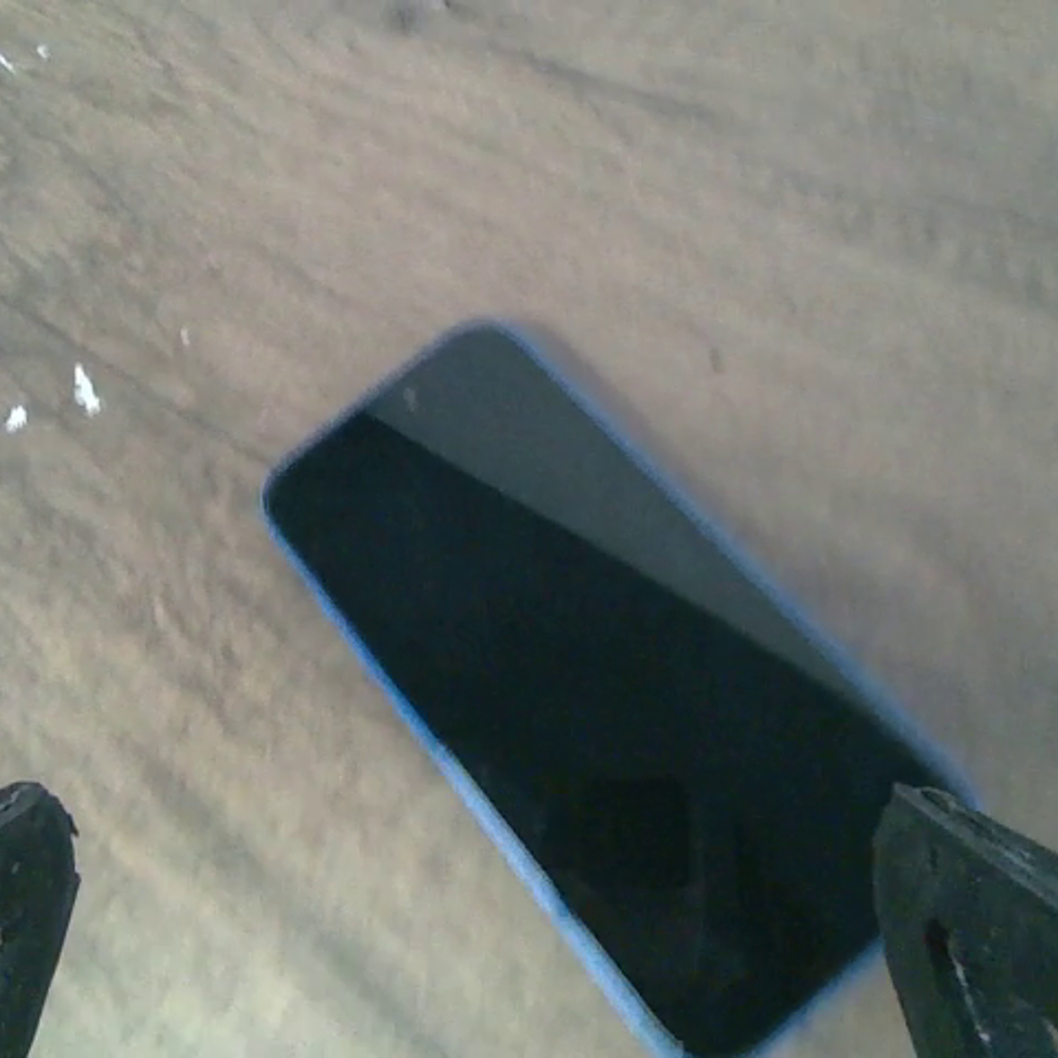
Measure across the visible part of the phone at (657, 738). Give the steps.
Physical span ≈ 14.6 cm
Opposite edges: (368, 396), (852, 968)
Span in the image = √((852 − 368)² + (968 − 396)²) = 749 px
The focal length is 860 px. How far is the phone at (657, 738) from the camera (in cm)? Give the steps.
Distance from the camera = focal length × physical span / span in the image = 860 × 14.6 / 749 = 16.8 cm
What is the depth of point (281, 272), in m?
0.23
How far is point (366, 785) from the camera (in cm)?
17.5
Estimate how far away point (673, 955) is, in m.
0.15
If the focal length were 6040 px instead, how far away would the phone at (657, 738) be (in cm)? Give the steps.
Distance from the camera = focal length × physical span / span in the image = 6040 × 14.6 / 749 = 117.7 cm
